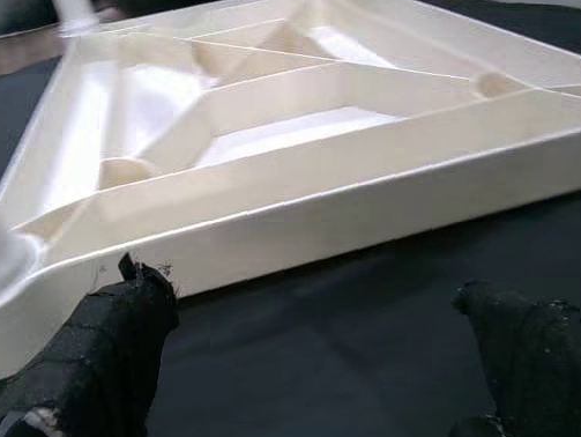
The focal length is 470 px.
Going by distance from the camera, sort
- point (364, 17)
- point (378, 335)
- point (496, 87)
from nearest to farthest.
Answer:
point (378, 335) < point (496, 87) < point (364, 17)

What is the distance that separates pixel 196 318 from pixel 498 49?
0.878 ft

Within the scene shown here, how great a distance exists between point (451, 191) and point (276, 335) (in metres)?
0.10

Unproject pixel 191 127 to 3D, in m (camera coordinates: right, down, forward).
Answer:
(-0.061, -0.056, 0.295)

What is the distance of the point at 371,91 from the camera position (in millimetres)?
315

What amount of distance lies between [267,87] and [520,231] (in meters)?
0.18

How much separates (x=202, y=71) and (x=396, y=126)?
22.4cm

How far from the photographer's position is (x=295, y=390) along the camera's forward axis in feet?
0.50

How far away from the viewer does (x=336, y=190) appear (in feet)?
0.61

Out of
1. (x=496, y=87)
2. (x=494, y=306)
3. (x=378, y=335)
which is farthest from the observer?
(x=496, y=87)

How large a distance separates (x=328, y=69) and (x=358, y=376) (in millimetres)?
224

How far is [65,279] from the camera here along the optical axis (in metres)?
0.18

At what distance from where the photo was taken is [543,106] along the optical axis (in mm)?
241

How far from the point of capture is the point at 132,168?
238mm

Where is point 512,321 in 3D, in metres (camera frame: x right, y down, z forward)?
(0.041, 0.019, 0.086)

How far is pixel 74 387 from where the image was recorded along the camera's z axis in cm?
6.1

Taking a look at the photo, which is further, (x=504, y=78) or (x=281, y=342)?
(x=504, y=78)

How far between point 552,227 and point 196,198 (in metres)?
0.16

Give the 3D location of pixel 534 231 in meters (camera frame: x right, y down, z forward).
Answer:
(0.103, 0.006, 0.199)

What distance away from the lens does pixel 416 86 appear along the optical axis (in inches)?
11.56

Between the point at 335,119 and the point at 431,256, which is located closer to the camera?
the point at 431,256

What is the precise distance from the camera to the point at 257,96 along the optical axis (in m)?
0.32

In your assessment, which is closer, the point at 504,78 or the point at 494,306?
the point at 494,306
